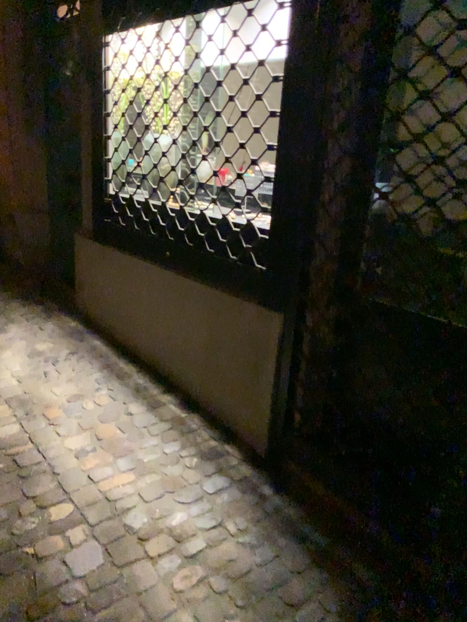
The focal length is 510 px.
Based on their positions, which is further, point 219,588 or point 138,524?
point 138,524

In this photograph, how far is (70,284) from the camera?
153 inches

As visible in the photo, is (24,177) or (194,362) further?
(24,177)

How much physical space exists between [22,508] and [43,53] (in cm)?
347

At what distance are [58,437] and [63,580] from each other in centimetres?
74

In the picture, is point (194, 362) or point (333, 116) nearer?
point (333, 116)

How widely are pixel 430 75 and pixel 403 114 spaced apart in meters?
0.12

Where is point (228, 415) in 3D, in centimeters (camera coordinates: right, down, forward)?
(-2, 52, 238)

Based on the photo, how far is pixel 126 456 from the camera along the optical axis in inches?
83.4

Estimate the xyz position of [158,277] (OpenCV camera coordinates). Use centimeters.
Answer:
(-40, -14, 272)

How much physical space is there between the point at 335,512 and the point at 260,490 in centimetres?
29

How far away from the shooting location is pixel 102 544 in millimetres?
1691

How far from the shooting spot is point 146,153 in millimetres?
2666

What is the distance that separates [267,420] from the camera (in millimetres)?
2182

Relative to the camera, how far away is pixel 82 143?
322 centimetres

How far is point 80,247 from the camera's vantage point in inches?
135

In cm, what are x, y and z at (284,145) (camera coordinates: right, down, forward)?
(19, -59, 192)

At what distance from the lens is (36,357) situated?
2.86 m

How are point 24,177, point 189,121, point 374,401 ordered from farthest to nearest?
1. point 24,177
2. point 189,121
3. point 374,401

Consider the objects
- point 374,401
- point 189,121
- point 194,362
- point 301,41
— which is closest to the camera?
point 301,41

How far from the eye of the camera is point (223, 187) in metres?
2.24

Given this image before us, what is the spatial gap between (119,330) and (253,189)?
1423mm

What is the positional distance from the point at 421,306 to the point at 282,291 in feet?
1.88
